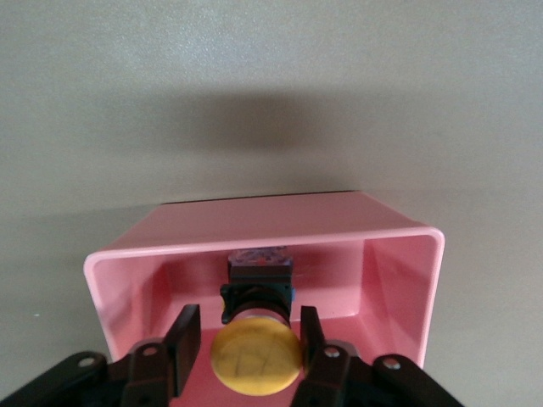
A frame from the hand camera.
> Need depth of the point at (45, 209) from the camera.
7in
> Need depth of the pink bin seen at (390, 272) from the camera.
7in
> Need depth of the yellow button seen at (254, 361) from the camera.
5in
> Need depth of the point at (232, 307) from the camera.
6in
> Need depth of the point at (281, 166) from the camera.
7in
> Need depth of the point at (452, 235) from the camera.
9in
